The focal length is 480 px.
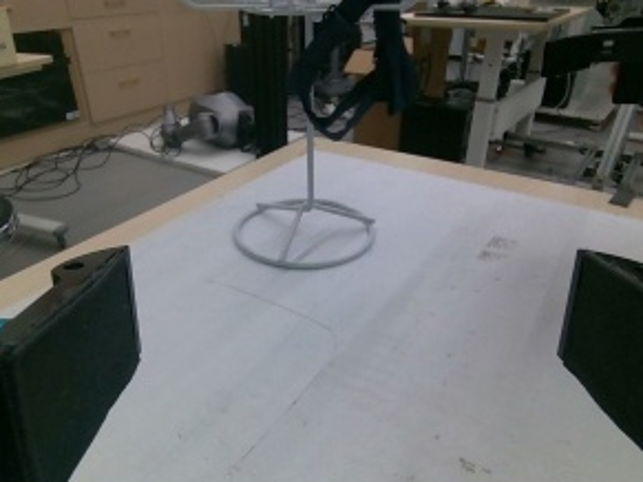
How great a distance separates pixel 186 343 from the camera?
331 mm

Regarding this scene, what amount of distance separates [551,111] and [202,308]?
3066 mm

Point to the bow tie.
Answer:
(359, 56)

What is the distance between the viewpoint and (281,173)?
60.6 cm

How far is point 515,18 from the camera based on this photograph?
70.83 inches

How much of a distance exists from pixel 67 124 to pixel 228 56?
1.14m

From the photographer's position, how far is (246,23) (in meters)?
3.24

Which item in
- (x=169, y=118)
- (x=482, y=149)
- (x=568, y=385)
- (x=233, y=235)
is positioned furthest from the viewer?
(x=169, y=118)

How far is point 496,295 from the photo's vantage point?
0.39 meters

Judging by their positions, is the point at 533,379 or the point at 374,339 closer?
the point at 533,379

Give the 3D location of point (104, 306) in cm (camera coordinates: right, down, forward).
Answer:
(-3.5, 1.1, 7.6)

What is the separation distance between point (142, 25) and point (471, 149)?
6.518ft

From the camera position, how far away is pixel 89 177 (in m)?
2.25

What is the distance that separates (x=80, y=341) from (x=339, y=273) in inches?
13.66

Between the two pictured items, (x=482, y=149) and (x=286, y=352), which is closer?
(x=286, y=352)

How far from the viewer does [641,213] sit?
54.8 centimetres

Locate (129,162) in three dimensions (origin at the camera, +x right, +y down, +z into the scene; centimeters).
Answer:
(-98.8, -40.3, 242.0)

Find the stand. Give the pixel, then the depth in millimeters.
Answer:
(308,233), 473 millimeters

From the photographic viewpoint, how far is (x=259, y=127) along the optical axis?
207.9 cm
